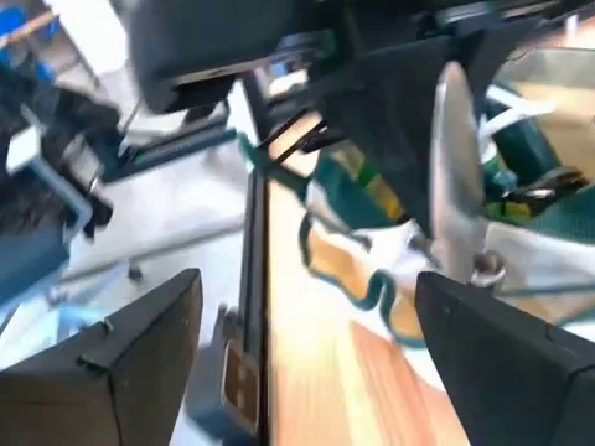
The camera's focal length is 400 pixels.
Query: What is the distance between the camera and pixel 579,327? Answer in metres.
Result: Approx. 0.139 m
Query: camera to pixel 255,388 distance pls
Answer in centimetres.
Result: Approx. 25.7 cm
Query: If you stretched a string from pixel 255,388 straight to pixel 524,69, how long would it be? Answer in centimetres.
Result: Approx. 24.7 cm
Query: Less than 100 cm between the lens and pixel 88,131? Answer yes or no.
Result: Yes
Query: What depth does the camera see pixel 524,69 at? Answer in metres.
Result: Approx. 0.229 m
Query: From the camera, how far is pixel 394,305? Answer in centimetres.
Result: Approx. 17.8 cm
